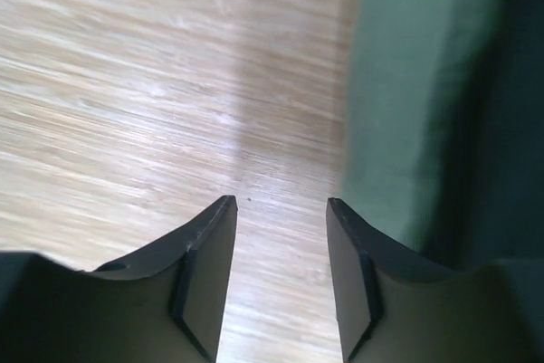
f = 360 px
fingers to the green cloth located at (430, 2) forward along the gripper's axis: 71 millimeters
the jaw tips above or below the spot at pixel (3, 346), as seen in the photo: above
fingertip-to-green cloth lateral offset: 66 millimeters right
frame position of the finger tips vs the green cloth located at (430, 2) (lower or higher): lower
